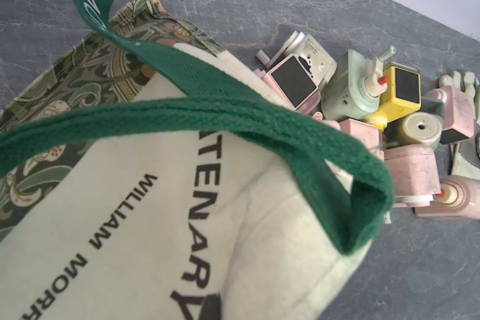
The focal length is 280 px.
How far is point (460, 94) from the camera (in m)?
0.485
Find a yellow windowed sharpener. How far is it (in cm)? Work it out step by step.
Position in the image: (401, 95)
Opposite edges: (383, 93), (419, 108)
Size in the image = sqrt((419 - 383)**2 + (108 - 93)**2) = 39 px
Actual size ~ 5.3 cm
Depth = focal length * actual size / size in the image = 280 * 5.3 / 39 = 38.1 cm
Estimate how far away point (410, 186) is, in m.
0.365
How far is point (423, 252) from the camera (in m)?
0.451
